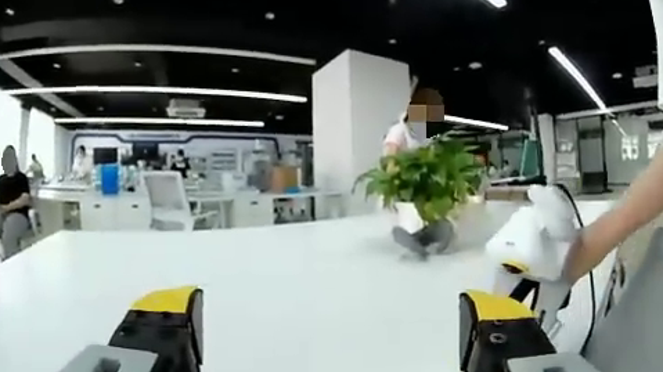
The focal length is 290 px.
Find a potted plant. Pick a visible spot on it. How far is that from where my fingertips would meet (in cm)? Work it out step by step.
Where the fingertips would meet: at (329, 260), depth: about 12.4 cm
Potted plant: at (425, 181), depth: about 77.3 cm
Forward = object depth - fingertip depth = 77.3 - 12.4 = 64.9 cm
Right of the fingertips: about 25.0 cm
Down from the fingertips: about 4.3 cm
Distance = sqrt(forward^2 + right^2 + down^2) = sqrt(64.9^2 + 25.0^2 + 4.3^2) = 69.7 cm
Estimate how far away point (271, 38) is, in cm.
317.6
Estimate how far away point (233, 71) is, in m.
4.047
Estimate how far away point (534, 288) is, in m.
0.219
